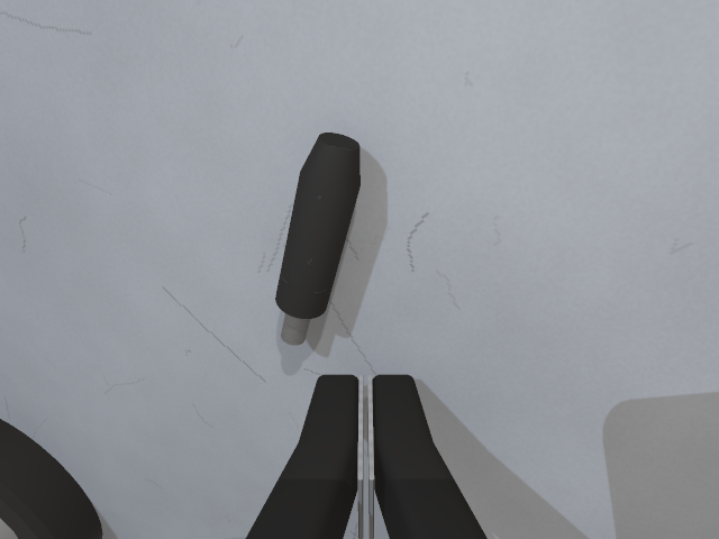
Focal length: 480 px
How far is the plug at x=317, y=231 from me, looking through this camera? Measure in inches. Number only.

3.3

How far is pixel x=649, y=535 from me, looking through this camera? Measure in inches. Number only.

4.1

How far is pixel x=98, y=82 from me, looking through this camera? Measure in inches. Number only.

3.9

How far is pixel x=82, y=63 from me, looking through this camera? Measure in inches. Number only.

3.9

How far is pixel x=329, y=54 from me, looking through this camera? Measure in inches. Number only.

3.2

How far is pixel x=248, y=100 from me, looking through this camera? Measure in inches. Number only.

3.5

